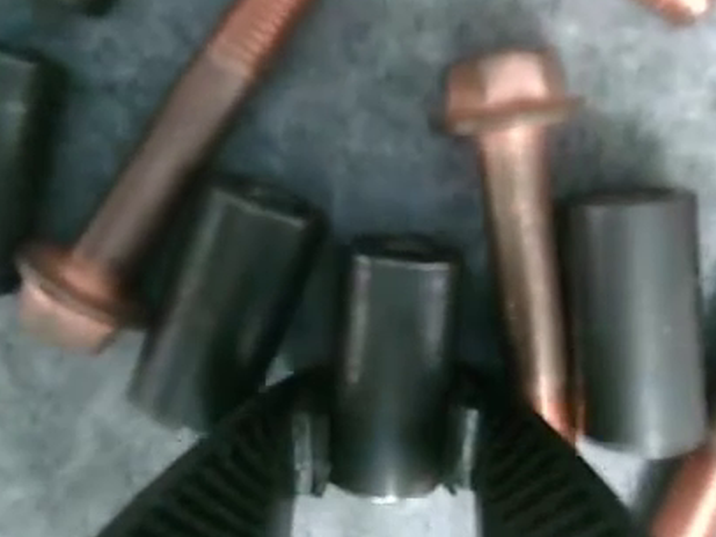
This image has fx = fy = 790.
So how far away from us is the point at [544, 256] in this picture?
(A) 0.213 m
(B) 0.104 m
B

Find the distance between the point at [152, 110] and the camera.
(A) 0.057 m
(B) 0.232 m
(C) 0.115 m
C

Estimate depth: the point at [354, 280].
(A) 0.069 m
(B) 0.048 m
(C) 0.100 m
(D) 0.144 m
C

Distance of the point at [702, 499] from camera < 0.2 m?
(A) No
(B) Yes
B

